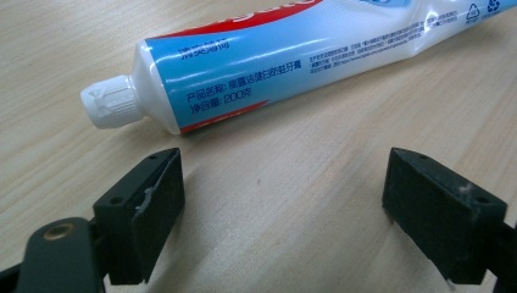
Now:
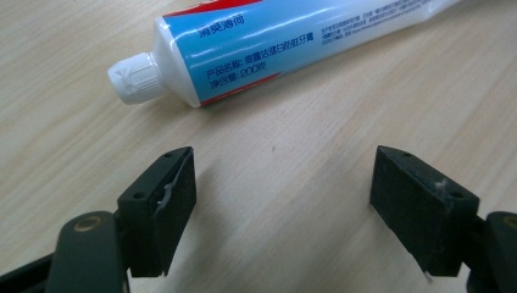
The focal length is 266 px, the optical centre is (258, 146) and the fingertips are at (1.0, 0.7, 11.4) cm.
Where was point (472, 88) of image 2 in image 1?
[465, 123]
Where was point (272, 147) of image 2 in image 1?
[257, 180]
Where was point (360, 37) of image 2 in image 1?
[349, 68]
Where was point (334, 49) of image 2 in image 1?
[323, 79]
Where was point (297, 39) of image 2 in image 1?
[284, 66]
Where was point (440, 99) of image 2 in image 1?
[434, 133]
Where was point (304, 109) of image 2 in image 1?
[292, 140]
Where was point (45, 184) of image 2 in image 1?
out of view
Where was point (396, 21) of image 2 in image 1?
[385, 54]
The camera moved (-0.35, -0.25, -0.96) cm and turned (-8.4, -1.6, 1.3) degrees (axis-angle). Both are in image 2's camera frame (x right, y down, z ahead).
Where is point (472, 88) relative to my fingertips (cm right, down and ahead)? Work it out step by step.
Match in image 1: (465, 123)
Lens distortion: small
Corrected for the turn = (465, 123) rotated by (8.4, 1.6, -1.3) degrees = (482, 77)
Parallax in y = 77 − 88 = -11 px
Pixels from centre = 77 − 146 = -69 px
Depth = (focal length × move down − pixels from centre × move ahead) ÷ parallax = (266 × (-0.25) − (-69) × (-0.96)) ÷ (-11) = (-66.5 − 66.24) ÷ (-11) = -132.74 ÷ (-11) = 12.1 cm
Right of the camera ≈ 9.9 cm
Down from the camera ≈ -2.7 cm
Offset = (right, down, depth) − fingertips = (9.9, -2.7, 12.1) − (1.0, 0.7, 11.4) = (8.9, -3.4, 0.7) cm
Is that point where the fingertips would close? no
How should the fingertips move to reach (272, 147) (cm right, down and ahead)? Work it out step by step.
Match in image 1: (257, 180)
Lens distortion: small
Corrected for the turn = (257, 180) rotated by (8.4, 1.6, -1.3) degrees = (265, 141)
Parallax in x = 265 − 272 = -7 px, too small to triangulate
Estimated depth ≈ 12.3 cm
Right of the camera = (x − centre x) × depth ÷ focal length = (272 − 258) × 12.3 ÷ 266 = 0.6 cm
Down from the camera = (y − centre y) × depth ÷ focal length = (147 − 146) × 12.3 ÷ 266 = 0.0 cm
Offset = (right, down, depth) − fingertips = (0.6, 0.0, 12.3) − (1.0, 0.7, 11.4) = (-0.4, -0.7, 0.9) cm
Is that point where the fingertips would close? maybe
